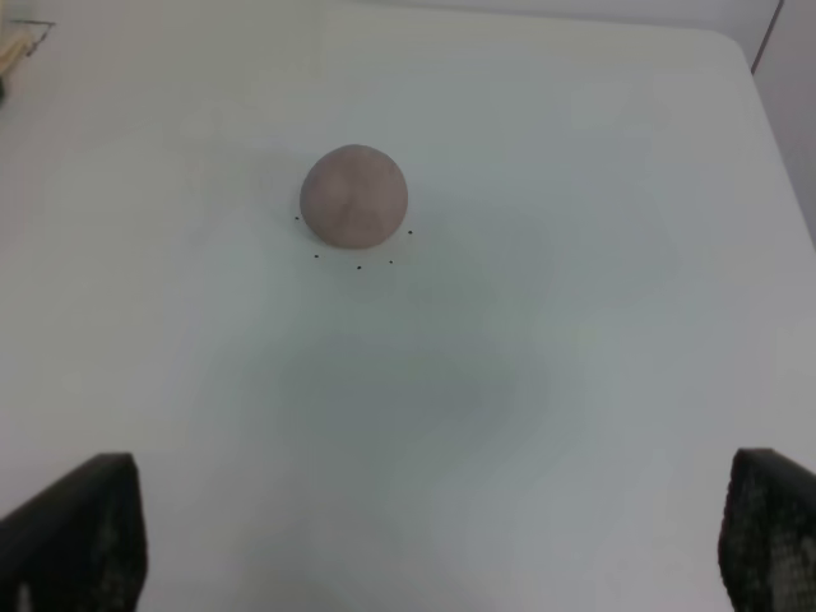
true width of the peach (cm): 6.7
the peach camera distance (cm): 46.4
